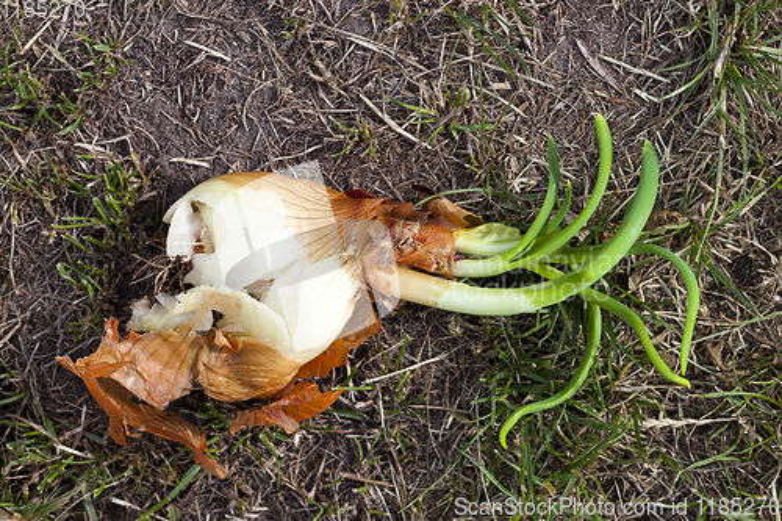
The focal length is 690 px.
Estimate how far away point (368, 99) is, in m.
0.273
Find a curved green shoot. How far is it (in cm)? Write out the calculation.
Pixel: (549, 288)
Edge pixels: (402, 298), (652, 207)
Span in pixels = √((652 − 402)² + (298 − 207)²) = 266 px
True span ≈ 9.6 cm
Distance from the camera = focal length × true span / span in pixels = 690 × 9.6 / 266 = 24.9 cm
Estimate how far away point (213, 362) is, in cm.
22.9
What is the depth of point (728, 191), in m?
0.275
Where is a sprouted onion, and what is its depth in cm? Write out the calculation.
Pixel: (340, 290)
Edge pixels: (63, 360), (677, 257)
Span in pixels = √((677 − 63)² + (360 − 257)²) = 623 px
True span ≈ 21.3 cm
Distance from the camera = focal length × true span / span in pixels = 690 × 21.3 / 623 = 23.6 cm
